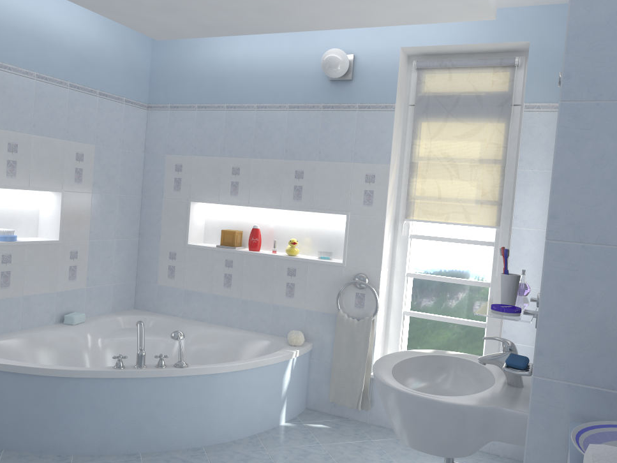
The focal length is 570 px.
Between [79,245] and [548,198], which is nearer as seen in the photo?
[548,198]

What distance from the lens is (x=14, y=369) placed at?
287cm

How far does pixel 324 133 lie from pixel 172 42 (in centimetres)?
147

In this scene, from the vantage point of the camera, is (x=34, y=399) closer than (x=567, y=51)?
No

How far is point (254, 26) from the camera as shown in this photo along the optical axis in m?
3.35

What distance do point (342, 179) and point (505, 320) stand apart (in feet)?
4.35

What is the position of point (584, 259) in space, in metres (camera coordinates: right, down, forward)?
(0.65, 0.07, 1.33)

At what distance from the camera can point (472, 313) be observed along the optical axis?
11.7ft

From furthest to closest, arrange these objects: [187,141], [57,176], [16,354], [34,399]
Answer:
[187,141] > [57,176] > [16,354] > [34,399]

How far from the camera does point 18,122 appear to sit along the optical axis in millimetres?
3383

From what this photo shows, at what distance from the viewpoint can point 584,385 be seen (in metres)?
1.33

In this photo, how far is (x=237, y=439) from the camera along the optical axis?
324 cm

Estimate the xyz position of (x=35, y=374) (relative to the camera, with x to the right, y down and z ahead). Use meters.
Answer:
(-1.38, 0.72, 2.86)

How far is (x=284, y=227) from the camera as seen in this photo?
13.5ft

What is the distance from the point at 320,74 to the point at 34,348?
252 centimetres

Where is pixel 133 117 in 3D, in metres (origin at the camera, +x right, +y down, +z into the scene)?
(-1.31, -0.86, 4.25)

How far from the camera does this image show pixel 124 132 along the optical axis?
418cm

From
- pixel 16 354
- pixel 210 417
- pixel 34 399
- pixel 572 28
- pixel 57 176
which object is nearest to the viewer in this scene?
pixel 572 28

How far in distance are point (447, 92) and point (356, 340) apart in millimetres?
1674

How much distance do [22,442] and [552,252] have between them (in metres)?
2.76

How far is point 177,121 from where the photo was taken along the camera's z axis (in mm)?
4262

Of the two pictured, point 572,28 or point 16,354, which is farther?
point 16,354

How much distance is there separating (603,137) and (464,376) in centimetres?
112
